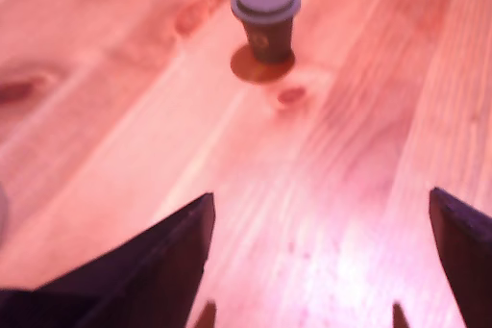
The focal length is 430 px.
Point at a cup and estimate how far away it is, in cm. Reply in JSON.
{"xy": [264, 3], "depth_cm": 22.2}
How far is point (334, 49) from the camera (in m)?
0.26
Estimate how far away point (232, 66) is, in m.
0.25
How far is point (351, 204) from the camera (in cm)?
19.2
